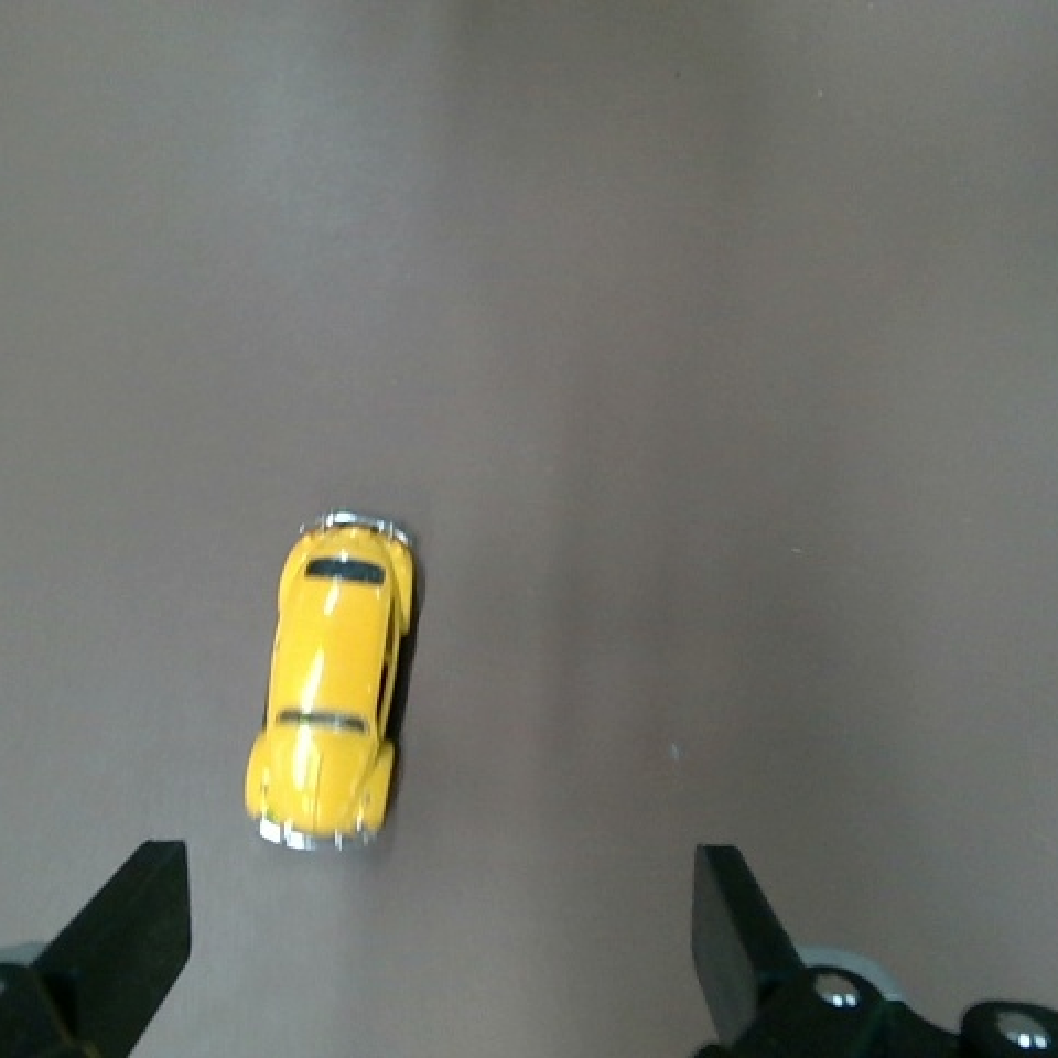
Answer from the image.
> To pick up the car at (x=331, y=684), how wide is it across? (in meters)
around 0.044 m
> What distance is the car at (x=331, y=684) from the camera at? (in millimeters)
around 283 mm
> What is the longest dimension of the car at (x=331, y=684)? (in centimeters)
around 11.7 cm
